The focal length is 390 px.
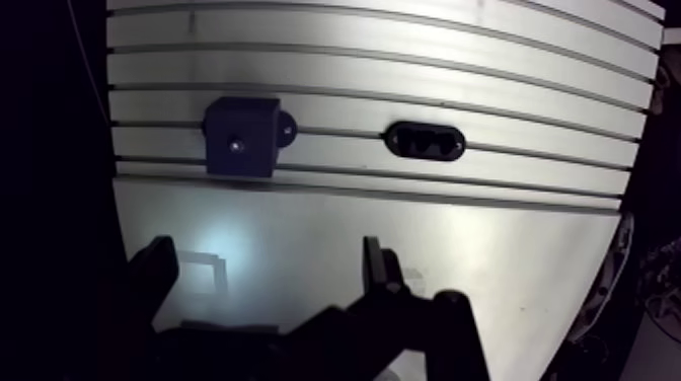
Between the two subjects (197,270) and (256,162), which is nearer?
(256,162)

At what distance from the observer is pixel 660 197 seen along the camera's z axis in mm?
1532

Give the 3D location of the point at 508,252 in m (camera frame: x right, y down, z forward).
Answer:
(0.260, 0.078, 0.545)

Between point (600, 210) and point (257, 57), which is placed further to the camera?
point (600, 210)

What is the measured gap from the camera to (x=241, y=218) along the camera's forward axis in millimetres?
510

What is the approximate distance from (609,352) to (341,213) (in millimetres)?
2586

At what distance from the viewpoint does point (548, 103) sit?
0.459m

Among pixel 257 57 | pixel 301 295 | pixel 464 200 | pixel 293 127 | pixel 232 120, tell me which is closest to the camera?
pixel 232 120

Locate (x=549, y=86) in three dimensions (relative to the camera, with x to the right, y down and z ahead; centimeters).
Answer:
(29.0, -15.6, 45.4)

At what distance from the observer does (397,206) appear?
0.509 meters

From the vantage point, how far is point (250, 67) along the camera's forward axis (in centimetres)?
43.6

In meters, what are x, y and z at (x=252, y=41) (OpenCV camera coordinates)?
(-0.098, -0.188, 0.421)

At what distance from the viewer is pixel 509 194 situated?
517 millimetres

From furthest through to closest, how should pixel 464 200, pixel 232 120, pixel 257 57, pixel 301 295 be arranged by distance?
pixel 301 295 → pixel 464 200 → pixel 257 57 → pixel 232 120

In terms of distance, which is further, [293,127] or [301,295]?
[301,295]

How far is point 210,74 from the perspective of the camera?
436 mm

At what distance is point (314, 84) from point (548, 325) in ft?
1.931

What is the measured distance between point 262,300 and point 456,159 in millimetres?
347

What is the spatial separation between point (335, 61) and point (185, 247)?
0.329 meters

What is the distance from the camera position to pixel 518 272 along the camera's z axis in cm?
56.3

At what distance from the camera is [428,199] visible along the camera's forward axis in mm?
511

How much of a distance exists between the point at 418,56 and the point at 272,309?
1.374ft

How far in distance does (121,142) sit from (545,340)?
2.628ft
